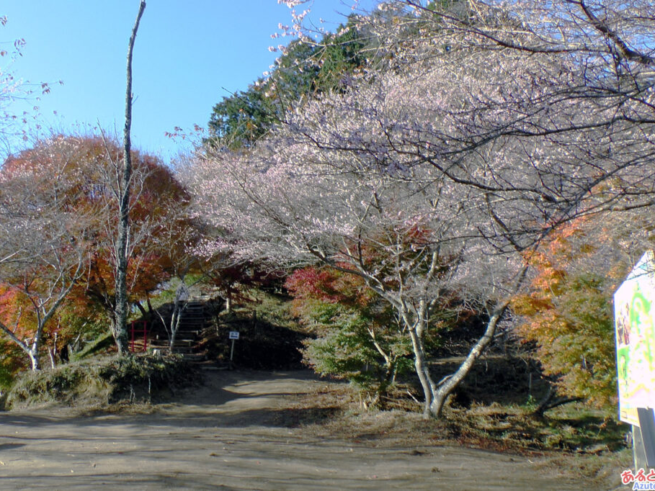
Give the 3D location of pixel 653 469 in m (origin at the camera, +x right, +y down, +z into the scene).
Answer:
(2.09, 1.43, 3.44)

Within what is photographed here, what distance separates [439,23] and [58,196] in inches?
498

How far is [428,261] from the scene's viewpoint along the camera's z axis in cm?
1287

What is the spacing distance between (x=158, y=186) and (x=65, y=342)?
6.33 m

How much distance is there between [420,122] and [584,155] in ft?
8.21

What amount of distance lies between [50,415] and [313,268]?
7.00 m

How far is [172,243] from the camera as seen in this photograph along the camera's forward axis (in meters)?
17.7

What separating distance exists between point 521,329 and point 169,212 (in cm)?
1177

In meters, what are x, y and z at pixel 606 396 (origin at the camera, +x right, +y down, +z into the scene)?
(4.94, 2.68, 9.50)

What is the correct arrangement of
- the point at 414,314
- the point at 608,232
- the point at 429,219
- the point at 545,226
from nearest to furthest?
1. the point at 545,226
2. the point at 608,232
3. the point at 429,219
4. the point at 414,314

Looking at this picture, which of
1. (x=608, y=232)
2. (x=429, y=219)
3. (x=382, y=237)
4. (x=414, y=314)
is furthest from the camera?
(x=414, y=314)

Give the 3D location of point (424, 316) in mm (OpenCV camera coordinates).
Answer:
(2101, 1547, 11593)

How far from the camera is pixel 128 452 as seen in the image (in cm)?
757

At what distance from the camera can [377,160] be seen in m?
4.76

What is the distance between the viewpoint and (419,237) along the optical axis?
10.7m

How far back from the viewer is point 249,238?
485 inches

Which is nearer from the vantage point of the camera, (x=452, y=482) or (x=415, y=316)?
(x=452, y=482)

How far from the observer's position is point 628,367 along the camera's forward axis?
404 centimetres

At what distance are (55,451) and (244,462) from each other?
276 cm

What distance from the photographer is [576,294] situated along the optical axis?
911 cm

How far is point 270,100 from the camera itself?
13.7m

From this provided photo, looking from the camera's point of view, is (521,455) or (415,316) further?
(415,316)
